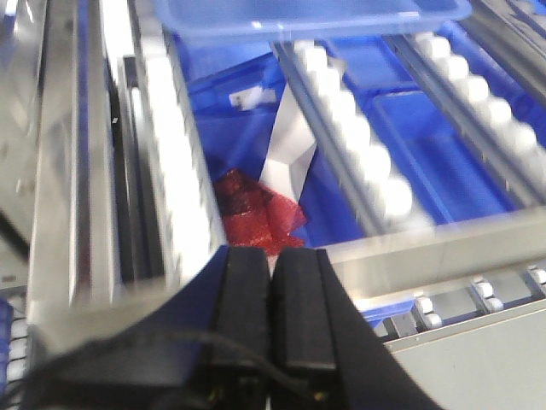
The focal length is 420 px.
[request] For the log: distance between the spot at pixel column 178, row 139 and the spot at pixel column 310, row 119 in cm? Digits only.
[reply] 13
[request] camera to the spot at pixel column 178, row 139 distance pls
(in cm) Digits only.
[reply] 31
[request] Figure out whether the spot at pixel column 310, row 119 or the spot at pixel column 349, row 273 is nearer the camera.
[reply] spot at pixel column 349, row 273
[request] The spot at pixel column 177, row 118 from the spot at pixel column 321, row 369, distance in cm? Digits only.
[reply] 28
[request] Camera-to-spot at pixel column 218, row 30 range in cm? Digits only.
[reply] 39
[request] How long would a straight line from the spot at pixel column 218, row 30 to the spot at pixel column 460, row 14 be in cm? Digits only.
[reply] 25
